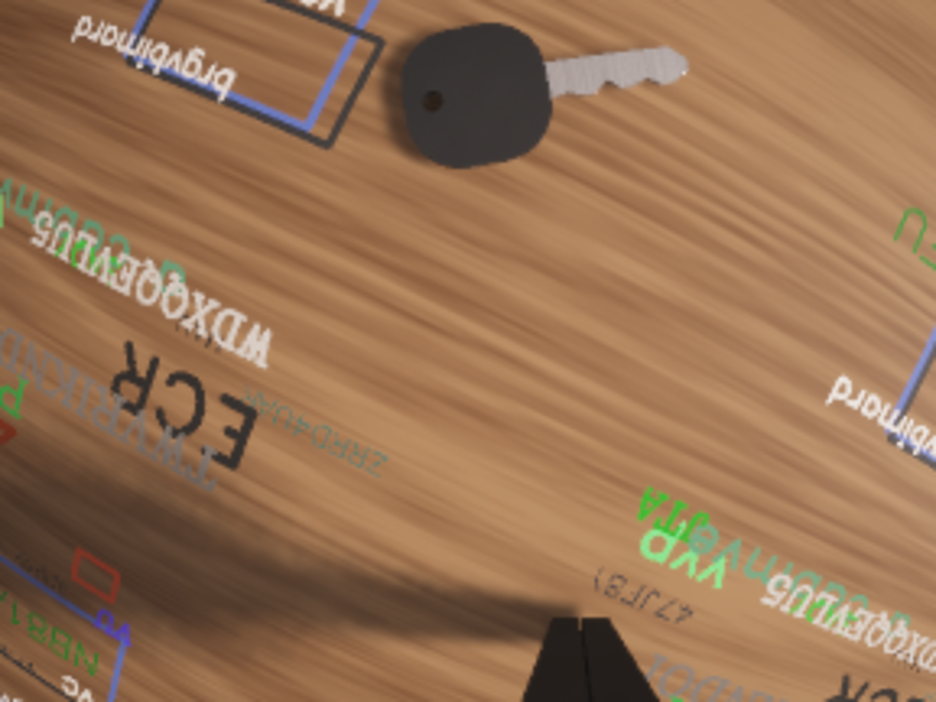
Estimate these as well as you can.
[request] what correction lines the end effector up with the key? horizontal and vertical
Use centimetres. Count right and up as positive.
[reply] [-1.5, 10.7]
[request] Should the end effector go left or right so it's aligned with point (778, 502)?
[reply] right
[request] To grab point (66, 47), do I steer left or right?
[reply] left
